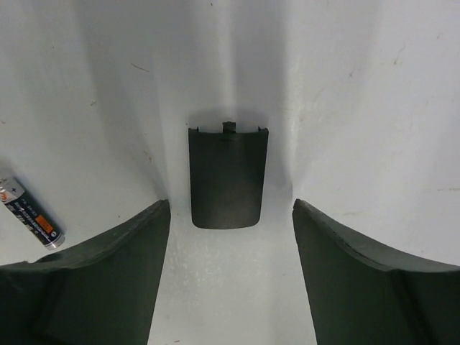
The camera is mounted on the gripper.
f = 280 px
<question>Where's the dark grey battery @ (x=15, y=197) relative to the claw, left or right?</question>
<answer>Left, that's it.</answer>
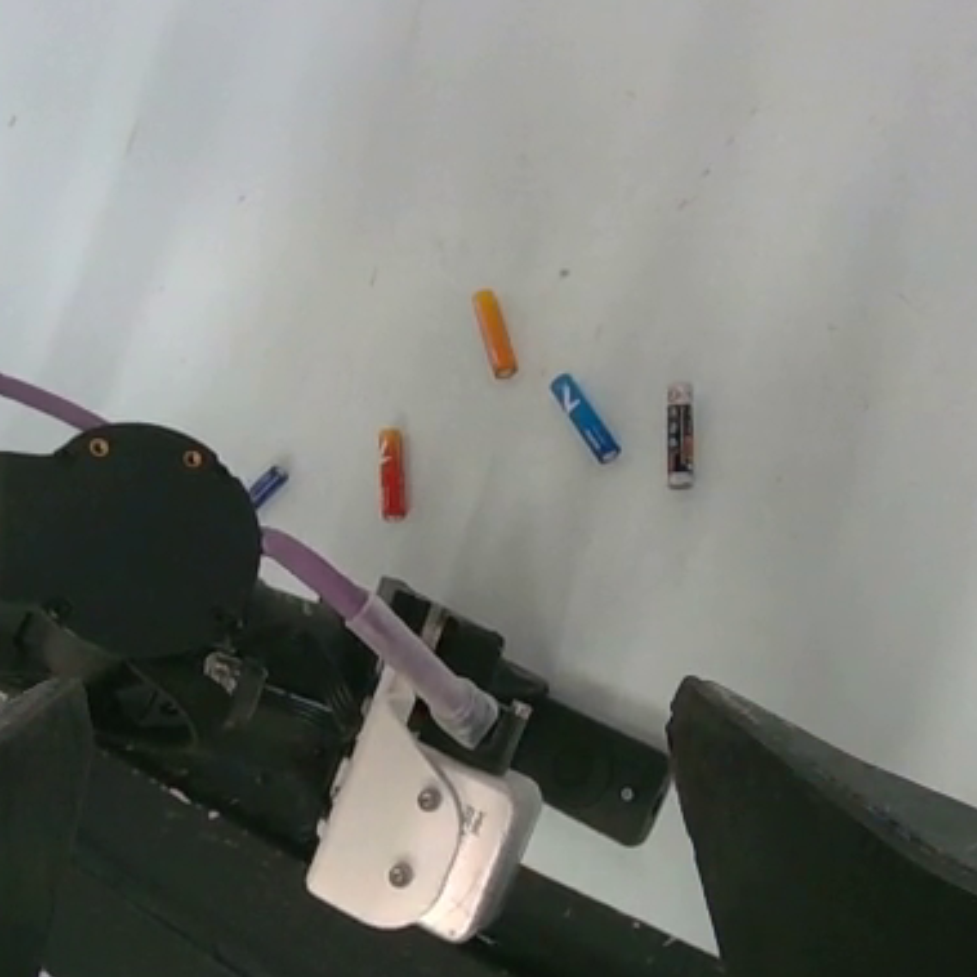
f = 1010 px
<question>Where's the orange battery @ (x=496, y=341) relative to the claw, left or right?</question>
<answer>Right, that's it.</answer>
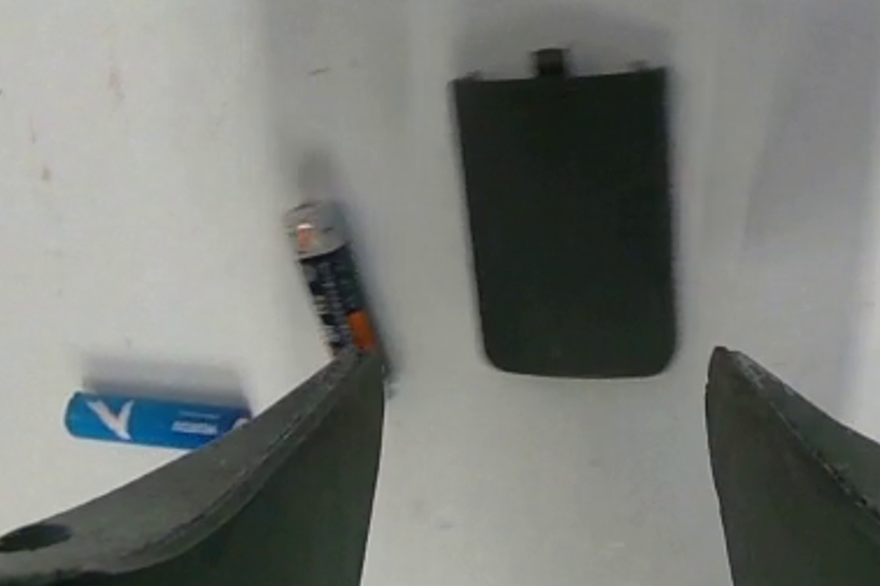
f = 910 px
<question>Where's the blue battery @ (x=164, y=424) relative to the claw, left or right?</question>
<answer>Left, that's it.</answer>
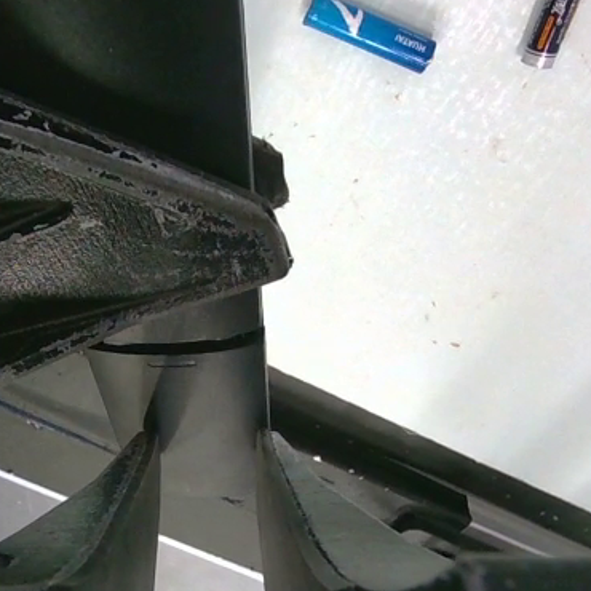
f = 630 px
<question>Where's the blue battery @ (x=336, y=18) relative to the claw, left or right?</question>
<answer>Right, that's it.</answer>
